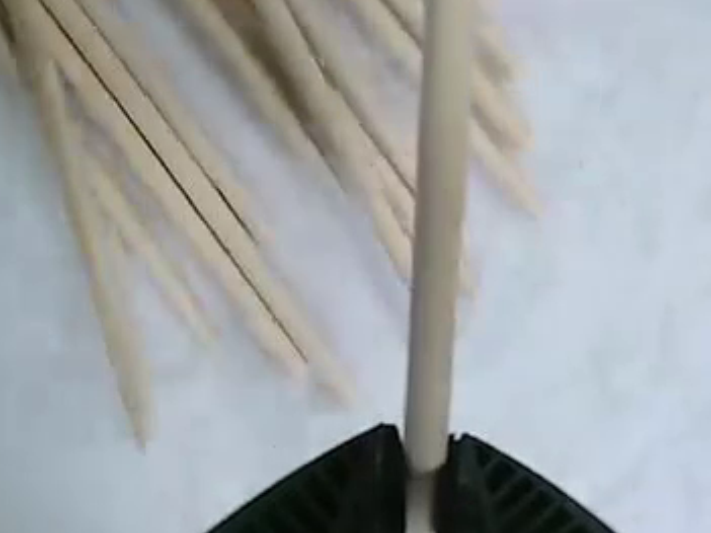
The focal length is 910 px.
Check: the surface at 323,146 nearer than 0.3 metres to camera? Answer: Yes.
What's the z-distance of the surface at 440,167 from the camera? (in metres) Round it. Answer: 0.12 metres.
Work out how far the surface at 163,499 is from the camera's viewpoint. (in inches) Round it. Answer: 8 inches from the camera.
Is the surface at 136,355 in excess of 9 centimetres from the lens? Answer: Yes.
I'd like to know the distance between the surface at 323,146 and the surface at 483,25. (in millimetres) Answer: The distance is about 43 millimetres.
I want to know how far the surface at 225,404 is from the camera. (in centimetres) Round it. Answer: The depth is 20 centimetres.
